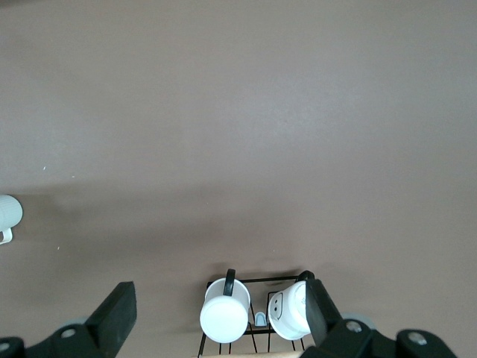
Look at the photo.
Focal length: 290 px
**How far is the cup at (224,313) from my fingertips (centimeters)?**
40.4 cm from the fingertips.

